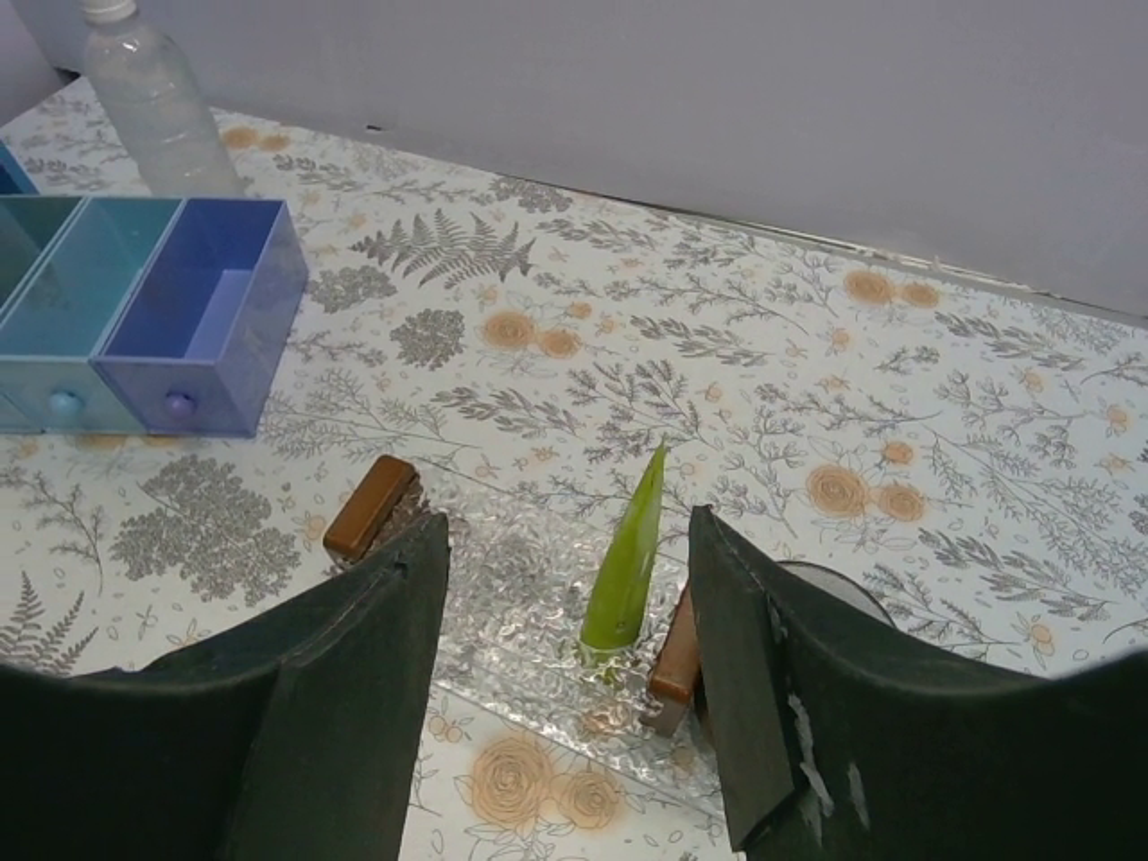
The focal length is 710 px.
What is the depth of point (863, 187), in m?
0.580
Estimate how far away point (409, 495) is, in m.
0.373
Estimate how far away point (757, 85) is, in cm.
54.6
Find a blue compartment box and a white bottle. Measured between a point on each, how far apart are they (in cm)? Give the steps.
Blue compartment box: at (146, 323), depth ≈ 46.4 cm
White bottle: at (137, 70), depth ≈ 45.7 cm
Offset in the image plane ≈ 16.5 cm
Depth offset = 46.4 - 45.7 = 0.7 cm
Straight-line distance = sqrt(offset in the image plane^2 + depth offset^2) = sqrt(16.5^2 + 0.7^2) = 16.5 cm
